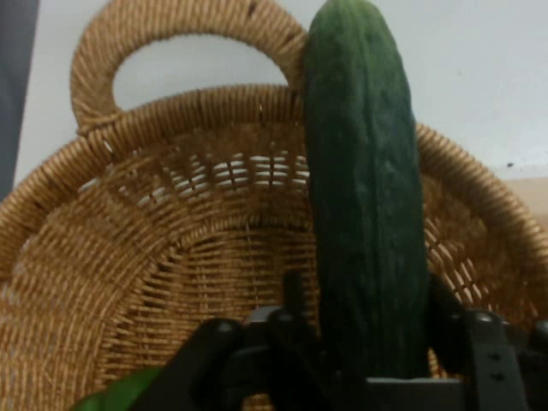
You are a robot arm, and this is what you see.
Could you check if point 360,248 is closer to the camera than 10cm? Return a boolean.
false
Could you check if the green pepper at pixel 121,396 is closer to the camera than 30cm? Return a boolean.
true
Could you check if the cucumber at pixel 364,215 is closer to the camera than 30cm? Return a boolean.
true
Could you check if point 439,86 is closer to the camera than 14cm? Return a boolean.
false
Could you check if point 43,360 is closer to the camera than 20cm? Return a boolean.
false
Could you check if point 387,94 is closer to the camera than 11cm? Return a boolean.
false
